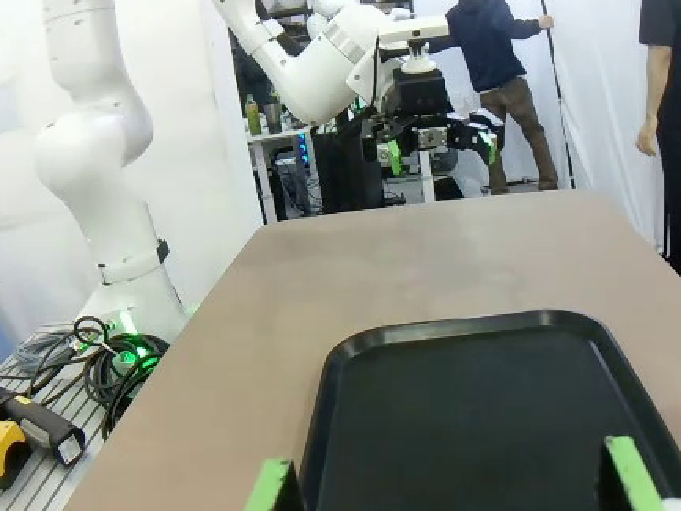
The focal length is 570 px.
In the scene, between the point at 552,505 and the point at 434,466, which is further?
the point at 434,466

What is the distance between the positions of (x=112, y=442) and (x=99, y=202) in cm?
40.1

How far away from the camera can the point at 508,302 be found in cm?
56.9

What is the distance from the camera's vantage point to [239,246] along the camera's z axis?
2.057 m

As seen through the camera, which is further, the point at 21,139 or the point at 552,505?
the point at 21,139

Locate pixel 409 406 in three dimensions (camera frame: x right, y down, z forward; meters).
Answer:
(0.053, 0.119, 0.438)

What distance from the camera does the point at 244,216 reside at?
2.016 metres

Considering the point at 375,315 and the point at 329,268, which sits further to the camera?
the point at 329,268

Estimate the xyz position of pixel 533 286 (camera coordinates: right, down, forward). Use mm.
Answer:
(208, 33, 593)

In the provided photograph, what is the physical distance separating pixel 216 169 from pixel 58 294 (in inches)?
35.37

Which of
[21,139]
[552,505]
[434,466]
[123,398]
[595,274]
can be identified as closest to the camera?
[552,505]

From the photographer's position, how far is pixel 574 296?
1.822ft

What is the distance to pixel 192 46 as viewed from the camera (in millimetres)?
1804

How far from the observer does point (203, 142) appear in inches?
75.43

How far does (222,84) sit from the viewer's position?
1882mm

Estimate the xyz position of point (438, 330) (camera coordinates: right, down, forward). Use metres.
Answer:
(0.090, 0.070, 0.526)

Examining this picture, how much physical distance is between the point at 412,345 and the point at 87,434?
46.3 cm

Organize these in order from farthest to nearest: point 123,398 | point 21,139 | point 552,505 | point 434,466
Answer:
point 21,139 > point 123,398 > point 434,466 > point 552,505

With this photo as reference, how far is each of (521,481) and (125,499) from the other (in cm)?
29.1

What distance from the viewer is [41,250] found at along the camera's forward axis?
2.123m

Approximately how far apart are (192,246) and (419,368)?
168.7 centimetres

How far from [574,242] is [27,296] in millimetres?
2243

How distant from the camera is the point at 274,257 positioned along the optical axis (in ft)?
2.750
